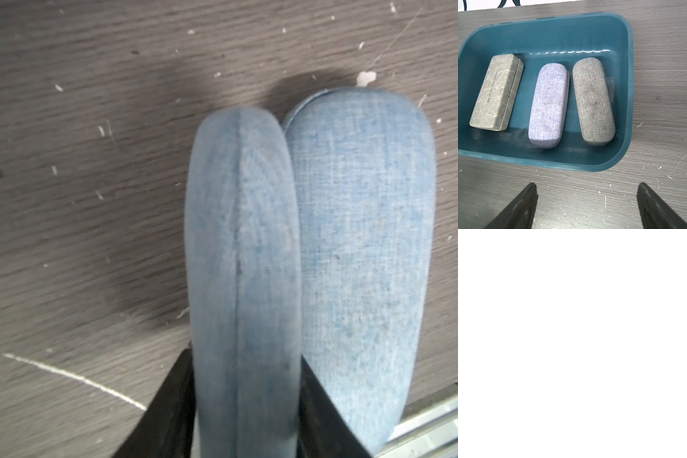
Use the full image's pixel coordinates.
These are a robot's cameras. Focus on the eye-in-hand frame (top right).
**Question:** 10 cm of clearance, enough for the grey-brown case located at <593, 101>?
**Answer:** Yes.

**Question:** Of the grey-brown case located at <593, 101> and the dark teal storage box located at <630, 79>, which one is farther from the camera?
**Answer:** Comparing the grey-brown case located at <593, 101> and the dark teal storage box located at <630, 79>, the more distant object is the grey-brown case.

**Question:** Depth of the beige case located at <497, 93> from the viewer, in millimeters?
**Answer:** From the lens, the beige case located at <497, 93> is about 250 mm away.

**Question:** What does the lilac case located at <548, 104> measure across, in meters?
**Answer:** The true width of the lilac case located at <548, 104> is 0.061 m.

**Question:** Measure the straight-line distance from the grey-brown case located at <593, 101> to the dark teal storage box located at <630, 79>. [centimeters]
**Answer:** The straight-line distance between the grey-brown case located at <593, 101> and the dark teal storage box located at <630, 79> is 6.6 cm.

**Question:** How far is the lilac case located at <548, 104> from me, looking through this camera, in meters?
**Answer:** The distance from the camera to the lilac case located at <548, 104> is 0.229 m.

